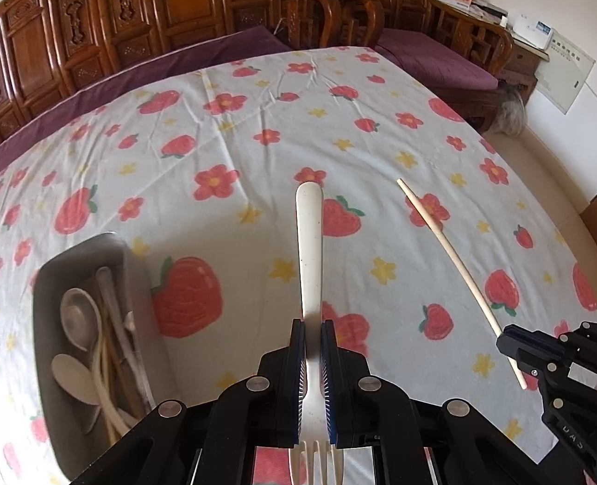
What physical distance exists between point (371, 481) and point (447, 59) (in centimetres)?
122.9

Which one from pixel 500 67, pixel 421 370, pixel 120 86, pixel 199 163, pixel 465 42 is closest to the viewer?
pixel 421 370

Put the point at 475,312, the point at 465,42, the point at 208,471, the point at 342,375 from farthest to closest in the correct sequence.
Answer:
the point at 465,42 > the point at 475,312 > the point at 342,375 > the point at 208,471

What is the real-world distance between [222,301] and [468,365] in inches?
9.15

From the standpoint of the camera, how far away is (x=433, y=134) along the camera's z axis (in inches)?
15.00

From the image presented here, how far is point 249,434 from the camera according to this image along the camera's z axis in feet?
0.205

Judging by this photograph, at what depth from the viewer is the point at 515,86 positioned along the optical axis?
1056 millimetres

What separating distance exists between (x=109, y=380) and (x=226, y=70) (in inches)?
21.42

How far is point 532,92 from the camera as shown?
106.5 cm

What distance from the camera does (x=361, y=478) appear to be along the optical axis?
0.162m

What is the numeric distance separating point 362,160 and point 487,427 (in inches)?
12.83

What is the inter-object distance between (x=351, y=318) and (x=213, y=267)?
5.28 inches

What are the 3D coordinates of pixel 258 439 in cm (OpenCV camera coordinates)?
(-1.2, 5.4, 6.5)

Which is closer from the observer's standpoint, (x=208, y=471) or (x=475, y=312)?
(x=208, y=471)

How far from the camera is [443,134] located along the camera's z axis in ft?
1.257

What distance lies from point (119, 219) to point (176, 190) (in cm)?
7.8

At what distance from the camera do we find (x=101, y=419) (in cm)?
17.5

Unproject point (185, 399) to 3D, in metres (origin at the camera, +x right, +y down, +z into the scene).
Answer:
(-0.095, 0.127, 0.195)

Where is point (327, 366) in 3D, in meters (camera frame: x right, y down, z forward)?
(0.009, 0.041, 0.087)

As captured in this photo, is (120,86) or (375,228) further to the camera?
(120,86)

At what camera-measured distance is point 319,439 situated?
0.107m

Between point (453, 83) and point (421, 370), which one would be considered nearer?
point (421, 370)

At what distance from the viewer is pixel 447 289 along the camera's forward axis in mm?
249
